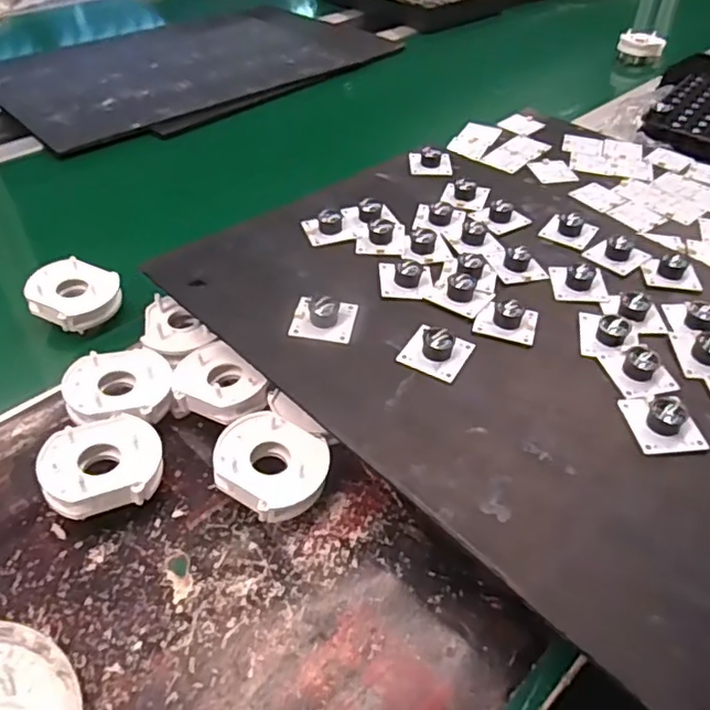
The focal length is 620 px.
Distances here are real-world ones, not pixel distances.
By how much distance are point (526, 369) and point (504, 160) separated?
340 mm

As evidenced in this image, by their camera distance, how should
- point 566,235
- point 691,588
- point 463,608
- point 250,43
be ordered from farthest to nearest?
point 250,43 → point 566,235 → point 463,608 → point 691,588

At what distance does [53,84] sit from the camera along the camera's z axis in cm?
90.5

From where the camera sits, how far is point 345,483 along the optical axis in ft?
1.387

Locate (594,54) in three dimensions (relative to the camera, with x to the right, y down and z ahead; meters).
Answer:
(0.479, -0.600, 1.229)

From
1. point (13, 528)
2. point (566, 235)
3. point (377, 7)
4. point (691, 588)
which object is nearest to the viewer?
point (691, 588)

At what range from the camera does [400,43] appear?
105.4 cm

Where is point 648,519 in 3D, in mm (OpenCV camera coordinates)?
(166, 93, 351)

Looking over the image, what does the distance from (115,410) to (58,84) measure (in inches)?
27.39

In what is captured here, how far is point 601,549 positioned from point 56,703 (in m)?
0.293

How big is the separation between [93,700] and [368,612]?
0.491 ft

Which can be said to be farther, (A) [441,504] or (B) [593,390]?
(B) [593,390]

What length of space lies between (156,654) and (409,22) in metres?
1.125

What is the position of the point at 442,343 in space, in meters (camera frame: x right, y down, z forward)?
(0.061, -0.008, 0.430)

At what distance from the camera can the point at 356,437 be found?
38.4 centimetres

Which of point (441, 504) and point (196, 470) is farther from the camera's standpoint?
point (196, 470)

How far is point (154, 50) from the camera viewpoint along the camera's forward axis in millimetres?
1003

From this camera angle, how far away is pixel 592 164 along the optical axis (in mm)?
678

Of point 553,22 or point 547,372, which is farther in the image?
point 553,22

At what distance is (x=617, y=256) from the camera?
530mm

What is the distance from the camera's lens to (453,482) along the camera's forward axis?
1.188ft

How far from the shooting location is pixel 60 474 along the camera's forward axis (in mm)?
384

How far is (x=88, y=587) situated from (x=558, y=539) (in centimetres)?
27.1
